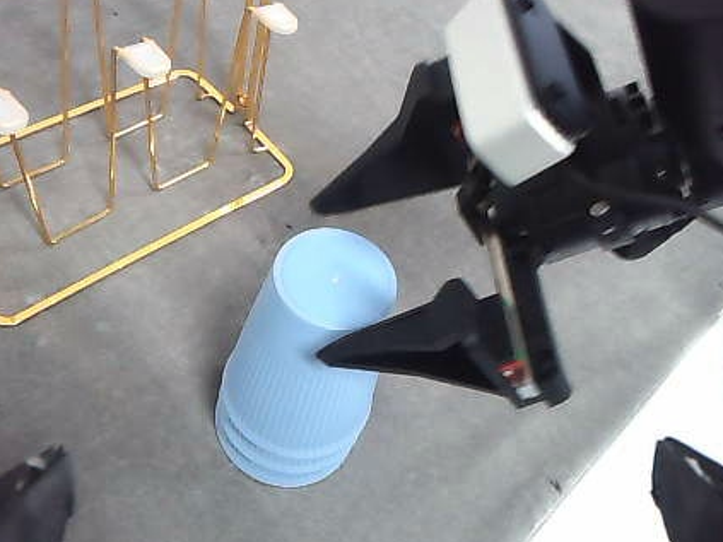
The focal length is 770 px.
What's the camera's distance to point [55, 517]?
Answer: 117 mm.
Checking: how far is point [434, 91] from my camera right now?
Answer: 298 mm.
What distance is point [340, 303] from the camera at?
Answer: 352 mm.
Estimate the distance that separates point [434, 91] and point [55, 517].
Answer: 223 mm.
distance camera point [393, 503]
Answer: 449 mm.
